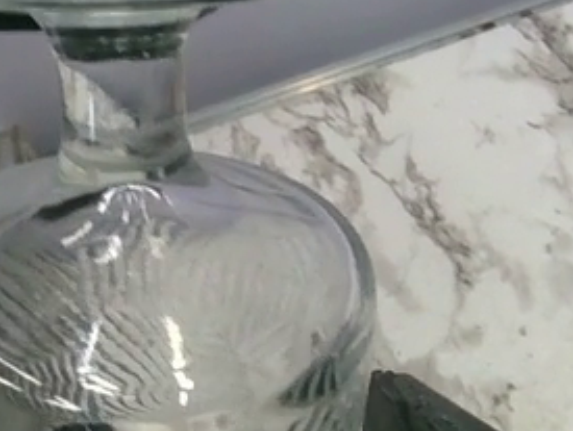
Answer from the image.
the spot at pixel (15, 221) depth value (m)	0.100
extra depth of the spot at pixel (503, 175) over the spot at pixel (30, 355) (m)	0.408
direct distance the spot at pixel (15, 221)–the spot at pixel (392, 352) (m)	0.359
the spot at pixel (465, 73) minus the spot at pixel (392, 352) depth (m)	0.116
camera depth of the spot at pixel (203, 42) (m)	0.583
